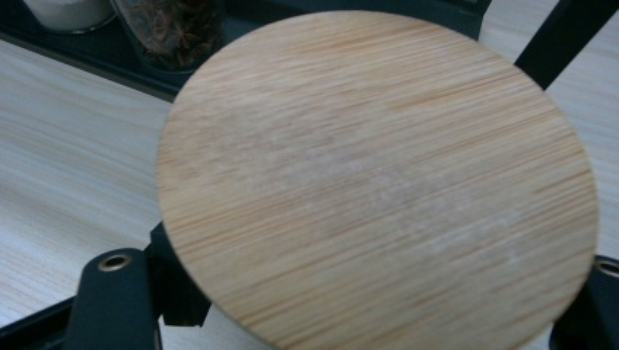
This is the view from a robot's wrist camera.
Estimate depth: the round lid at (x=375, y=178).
6.0 centimeters.
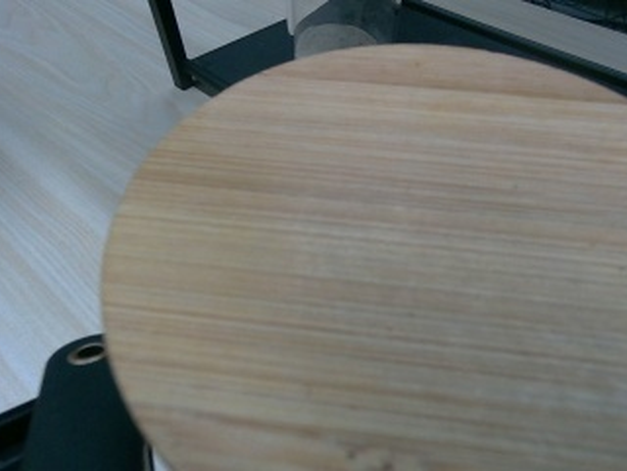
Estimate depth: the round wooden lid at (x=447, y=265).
5.2 centimeters.
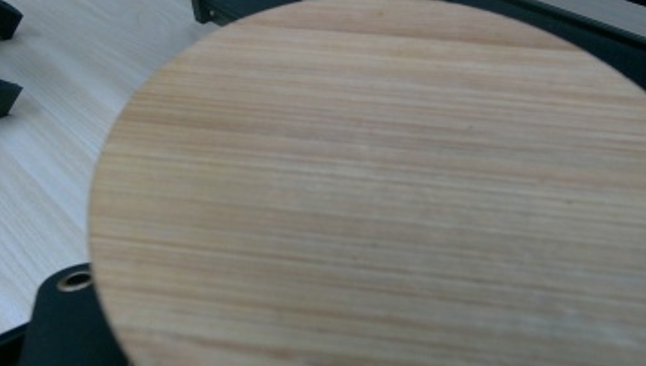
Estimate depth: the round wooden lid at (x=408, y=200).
5.4 centimeters.
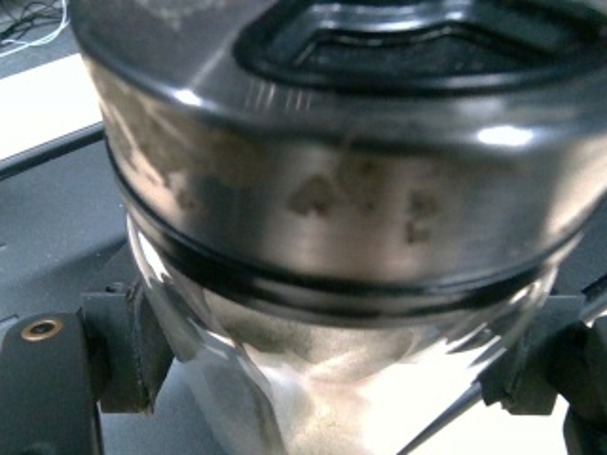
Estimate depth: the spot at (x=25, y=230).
17.9 centimeters.
